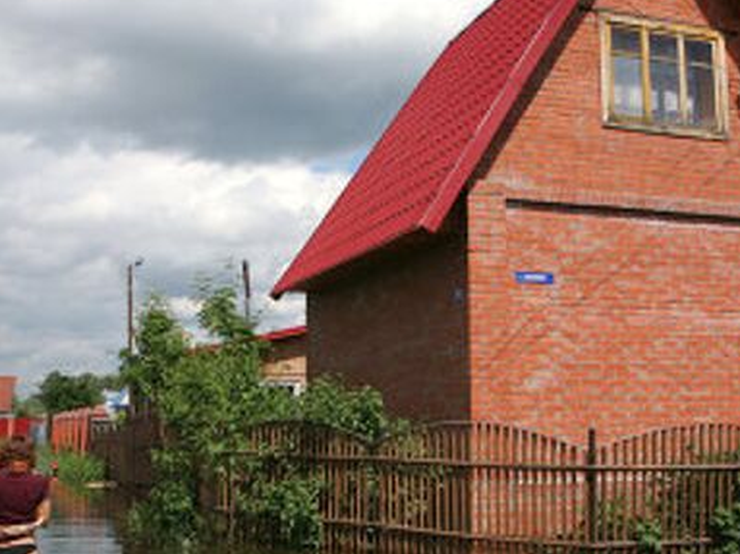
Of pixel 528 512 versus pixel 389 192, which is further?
pixel 389 192

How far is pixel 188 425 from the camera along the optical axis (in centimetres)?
1343

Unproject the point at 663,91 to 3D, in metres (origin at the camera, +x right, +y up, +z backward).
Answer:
(4.04, 2.55, -13.86)

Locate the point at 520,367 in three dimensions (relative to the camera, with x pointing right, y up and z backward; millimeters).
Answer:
(1804, -1080, -12164)

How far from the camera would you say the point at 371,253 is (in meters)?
13.8

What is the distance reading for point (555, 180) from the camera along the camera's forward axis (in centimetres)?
1282

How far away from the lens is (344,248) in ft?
49.6

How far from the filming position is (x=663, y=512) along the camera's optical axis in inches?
433

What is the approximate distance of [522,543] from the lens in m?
10.7

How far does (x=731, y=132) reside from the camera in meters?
13.9

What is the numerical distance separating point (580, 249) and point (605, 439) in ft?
7.77

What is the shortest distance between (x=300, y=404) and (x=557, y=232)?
3.91 metres

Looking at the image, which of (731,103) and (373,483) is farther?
(731,103)

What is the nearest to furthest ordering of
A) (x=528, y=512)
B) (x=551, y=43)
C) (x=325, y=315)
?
(x=528, y=512)
(x=551, y=43)
(x=325, y=315)

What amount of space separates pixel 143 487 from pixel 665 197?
12.1 meters

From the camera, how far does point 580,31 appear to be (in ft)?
43.6

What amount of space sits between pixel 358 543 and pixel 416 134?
6.89m

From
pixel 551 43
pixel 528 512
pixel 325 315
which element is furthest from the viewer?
pixel 325 315

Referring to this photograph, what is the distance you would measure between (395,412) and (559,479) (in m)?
3.31

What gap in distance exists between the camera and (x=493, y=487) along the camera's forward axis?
1107 cm

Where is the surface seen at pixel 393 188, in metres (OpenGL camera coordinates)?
(0.35, 1.29, -14.87)

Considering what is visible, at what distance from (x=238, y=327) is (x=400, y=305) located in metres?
2.32
